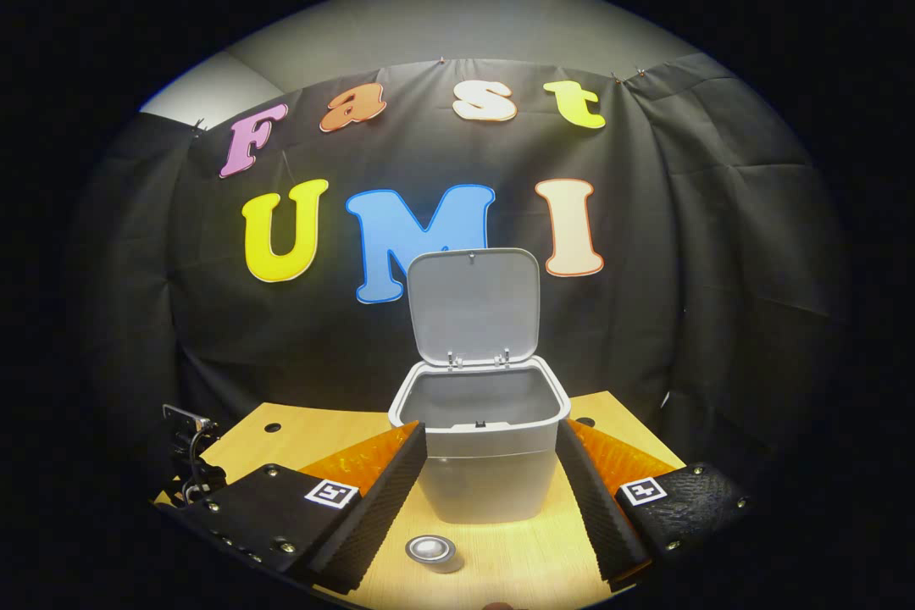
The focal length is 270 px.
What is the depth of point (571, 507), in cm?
35.2
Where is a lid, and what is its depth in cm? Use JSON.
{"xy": [471, 286], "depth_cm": 39.4}
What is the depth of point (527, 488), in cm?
27.6
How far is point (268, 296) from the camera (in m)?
0.516
